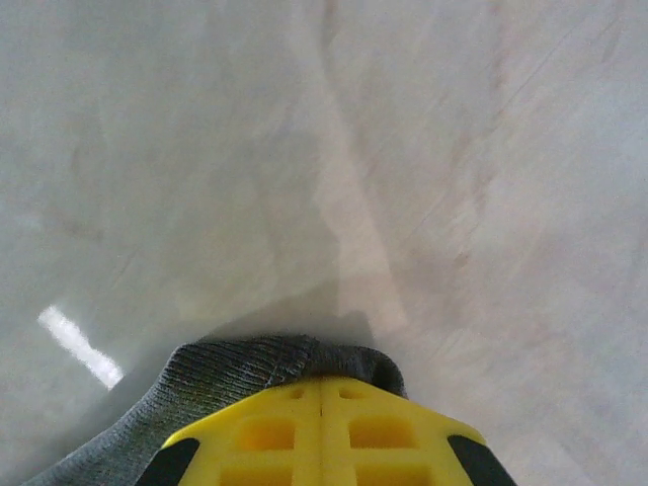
> What depth does the camera see the ribbed grey hem at (253, 370) at? I need it in cm. No need to be exact. Format: JSON
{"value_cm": 8}
> What distance is the spot at (208, 85) from the camera at? I need it in cm. No need to be exact. Format: JSON
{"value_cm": 6}
> I'm trying to figure out if the spot at (279, 293) or the spot at (311, 31) is closer to the camera. Which? Format: JSON
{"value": "spot at (311, 31)"}
> Using depth, how far is the ribbed grey hem at (253, 370) from the spot at (208, 85)? I need it in cm. No need to be exact. Format: JSON
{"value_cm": 5}
> Say the depth of the spot at (192, 315). I need it in cm. No need to be exact. Format: JSON
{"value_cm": 8}
